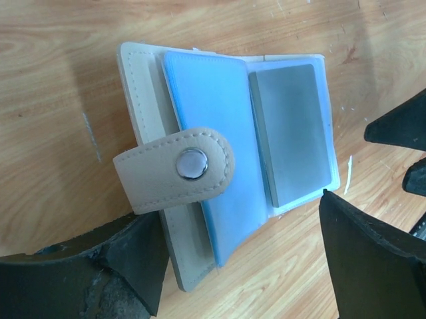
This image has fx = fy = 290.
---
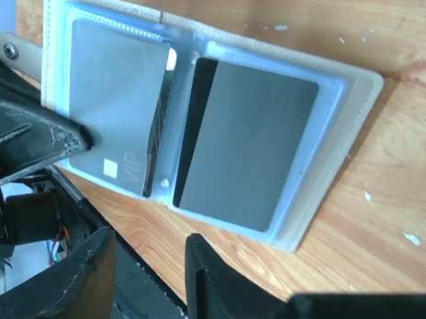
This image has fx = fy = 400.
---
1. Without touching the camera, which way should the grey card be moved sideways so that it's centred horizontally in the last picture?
right
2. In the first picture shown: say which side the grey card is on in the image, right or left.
right
